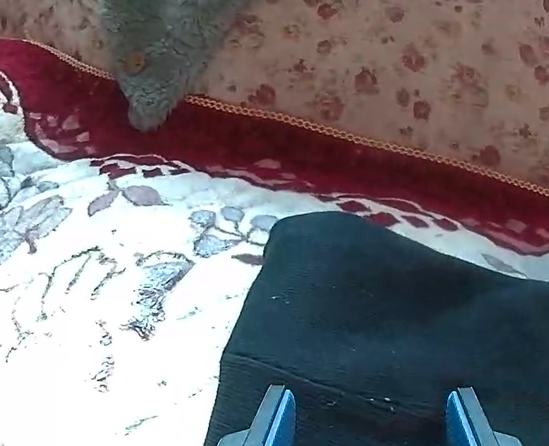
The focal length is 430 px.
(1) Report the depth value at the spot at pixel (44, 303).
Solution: 265 millimeters
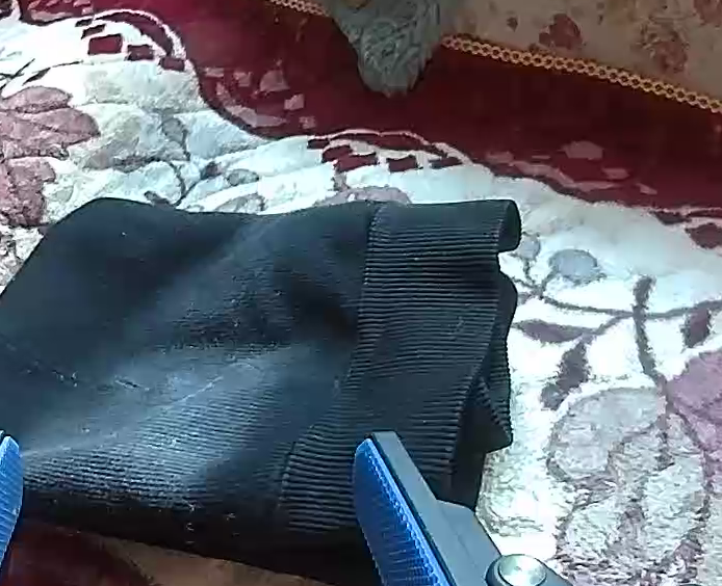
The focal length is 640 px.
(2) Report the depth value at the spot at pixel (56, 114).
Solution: 455 millimeters
